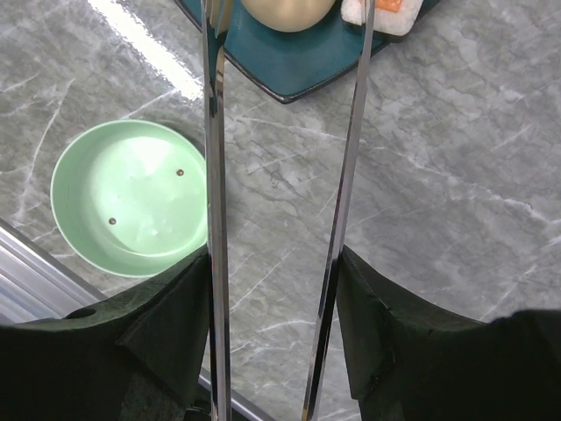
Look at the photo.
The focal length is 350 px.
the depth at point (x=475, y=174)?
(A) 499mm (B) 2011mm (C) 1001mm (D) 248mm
D
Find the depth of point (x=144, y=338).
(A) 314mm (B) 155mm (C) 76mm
C
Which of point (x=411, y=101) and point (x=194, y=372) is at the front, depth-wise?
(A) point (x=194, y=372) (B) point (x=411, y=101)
A
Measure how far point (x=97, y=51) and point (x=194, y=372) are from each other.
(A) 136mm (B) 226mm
B
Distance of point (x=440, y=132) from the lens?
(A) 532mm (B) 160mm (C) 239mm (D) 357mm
C
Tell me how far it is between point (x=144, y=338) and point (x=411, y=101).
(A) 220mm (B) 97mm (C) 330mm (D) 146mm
A
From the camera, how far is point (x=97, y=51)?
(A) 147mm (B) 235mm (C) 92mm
B
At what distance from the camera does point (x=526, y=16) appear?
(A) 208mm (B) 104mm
A
